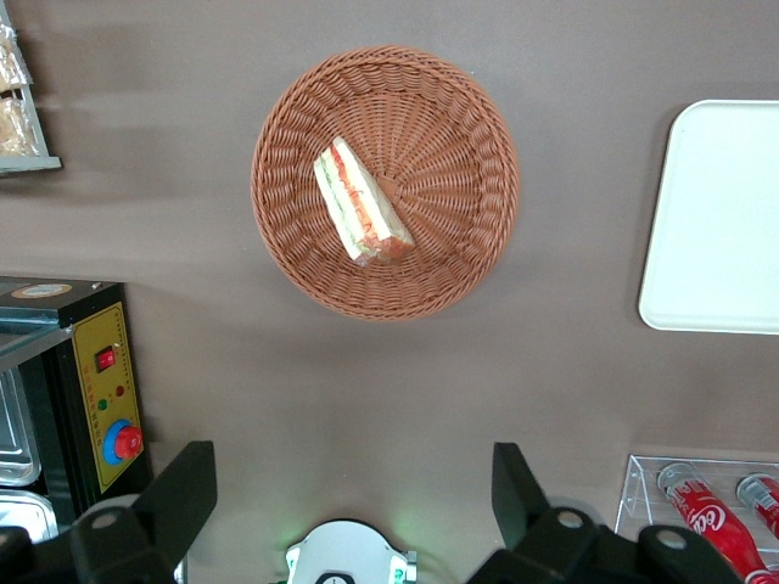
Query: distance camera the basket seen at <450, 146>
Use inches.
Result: 21.1 inches.
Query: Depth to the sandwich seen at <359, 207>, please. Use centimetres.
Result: 47.5 centimetres.
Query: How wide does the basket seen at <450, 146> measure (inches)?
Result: 11.5 inches.
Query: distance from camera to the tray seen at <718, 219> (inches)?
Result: 21.5 inches.
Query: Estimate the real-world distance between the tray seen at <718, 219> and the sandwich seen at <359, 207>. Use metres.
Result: 0.418 metres.
